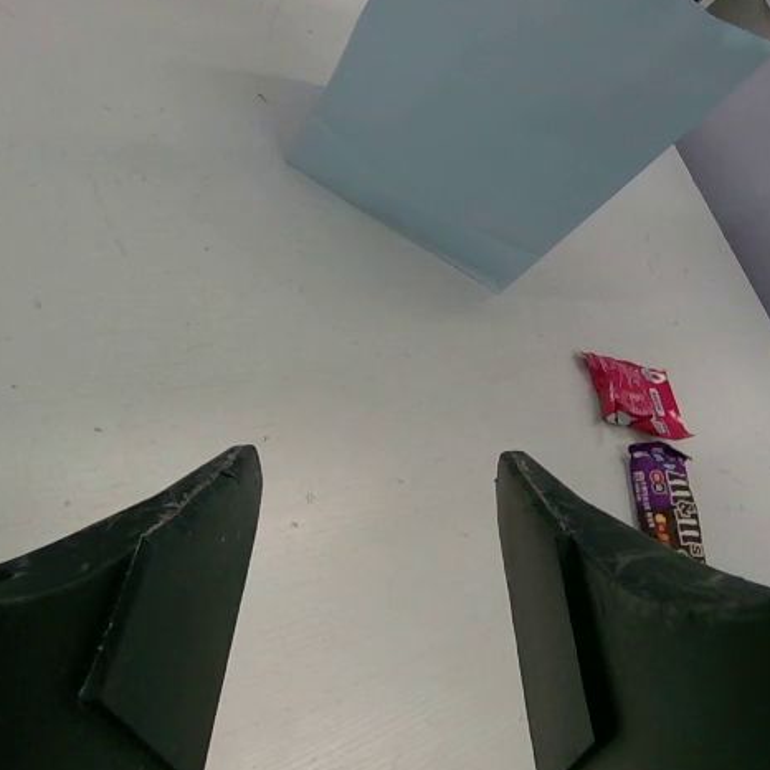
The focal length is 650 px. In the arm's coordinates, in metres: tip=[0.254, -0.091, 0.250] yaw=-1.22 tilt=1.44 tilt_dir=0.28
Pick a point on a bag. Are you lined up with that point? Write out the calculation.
Bag: at (483, 116)
Where the gripper would land, going straight down: (165, 632)
Error right in the image ≈ 0.115 m
Error up in the image ≈ 0.305 m
Image right, in the arm's axes = (cos(yaw), sin(yaw)) = (cos(-1.22), sin(-1.22)) = (0.344, -0.939)
Image up, in the arm's axes = (-sin(yaw), cos(yaw)) = (0.939, 0.344)
Move = error right × image right + error up × image up = 0.115 × (0.344, -0.939) + 0.305 × (0.939, 0.344) = (0.326, -0.003) m
Goal = tip + move = (0.254, -0.091) + (0.326, -0.003) = (0.580, -0.094) m
Length of the move = √(0.326² + (-0.003)²) = 0.326 m
Lined up (within 0.02 m)? 0.326 ≥ 0.02, so no
